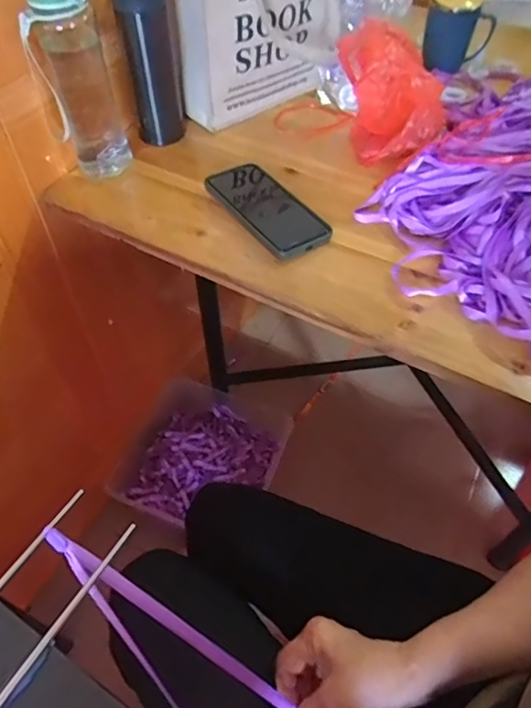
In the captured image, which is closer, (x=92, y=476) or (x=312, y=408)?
(x=92, y=476)

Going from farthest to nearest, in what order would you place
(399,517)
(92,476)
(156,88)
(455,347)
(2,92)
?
1. (399,517)
2. (92,476)
3. (156,88)
4. (2,92)
5. (455,347)

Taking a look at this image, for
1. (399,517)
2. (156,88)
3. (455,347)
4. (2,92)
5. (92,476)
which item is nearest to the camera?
(455,347)

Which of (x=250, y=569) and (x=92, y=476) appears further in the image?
(x=92, y=476)

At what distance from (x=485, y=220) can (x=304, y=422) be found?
0.94m

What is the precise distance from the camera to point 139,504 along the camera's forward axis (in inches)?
40.87

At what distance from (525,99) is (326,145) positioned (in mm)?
251

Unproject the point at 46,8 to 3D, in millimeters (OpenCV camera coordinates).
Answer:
(-221, -348, 496)

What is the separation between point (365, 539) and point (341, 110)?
0.60 metres

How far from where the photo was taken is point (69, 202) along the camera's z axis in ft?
2.05

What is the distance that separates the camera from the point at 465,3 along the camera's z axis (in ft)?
2.57

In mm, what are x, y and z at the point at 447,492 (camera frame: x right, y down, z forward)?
(466, 353, 1330)

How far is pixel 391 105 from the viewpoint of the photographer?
2.100 ft

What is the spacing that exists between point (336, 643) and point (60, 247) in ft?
1.94

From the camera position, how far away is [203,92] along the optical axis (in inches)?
26.95

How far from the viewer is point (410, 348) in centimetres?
47.8

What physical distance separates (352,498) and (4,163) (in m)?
1.14

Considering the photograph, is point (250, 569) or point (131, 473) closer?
point (250, 569)

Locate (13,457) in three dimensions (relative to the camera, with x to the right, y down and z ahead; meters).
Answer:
(-0.402, 0.164, 0.823)

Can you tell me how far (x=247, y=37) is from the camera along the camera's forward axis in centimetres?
64.9

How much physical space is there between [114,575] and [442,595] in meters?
0.38

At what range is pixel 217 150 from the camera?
2.272 feet

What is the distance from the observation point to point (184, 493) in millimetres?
1055
